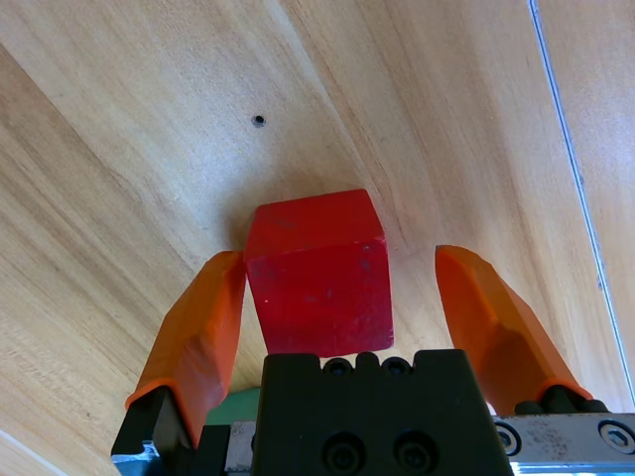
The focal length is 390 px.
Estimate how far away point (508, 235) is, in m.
0.15
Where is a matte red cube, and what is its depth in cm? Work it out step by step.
Location: (316, 257)
Edge pixels: (250, 287), (388, 266)
Apparent span = √((388 − 250)² + (287 − 266)²) = 140 px
Physical span ≈ 3.8 cm
Depth = focal length × physical span ÷ apparent span = 390 × 3.8 ÷ 140 = 10.6 cm
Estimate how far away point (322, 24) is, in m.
0.12
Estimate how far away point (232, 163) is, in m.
0.14
